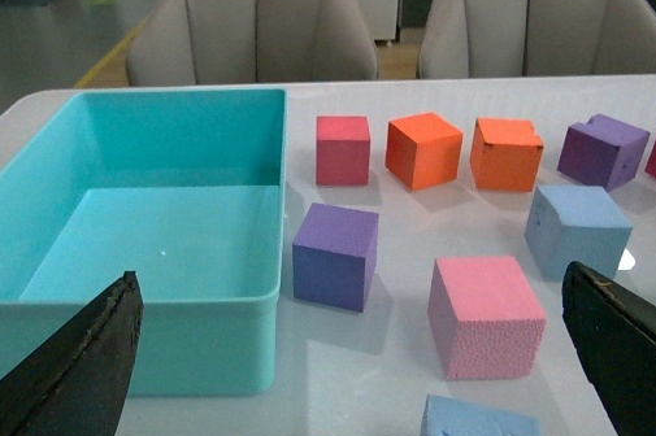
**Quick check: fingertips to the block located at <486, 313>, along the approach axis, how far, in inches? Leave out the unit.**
6.5

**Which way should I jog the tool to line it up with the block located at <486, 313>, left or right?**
right

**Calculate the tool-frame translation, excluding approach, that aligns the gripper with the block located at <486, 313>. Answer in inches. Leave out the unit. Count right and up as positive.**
[4.7, -7.4]

